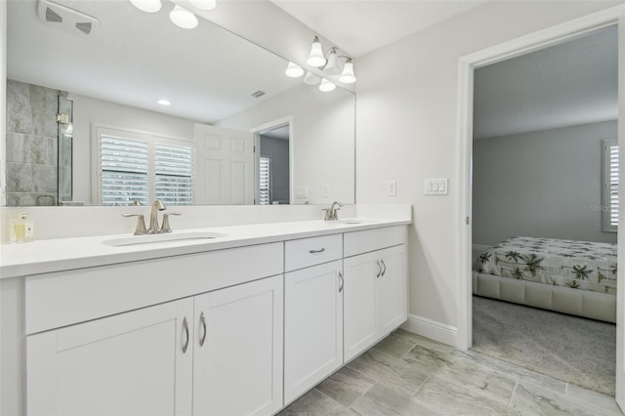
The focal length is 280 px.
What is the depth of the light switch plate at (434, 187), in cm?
203.5
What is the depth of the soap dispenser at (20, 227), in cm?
102.8
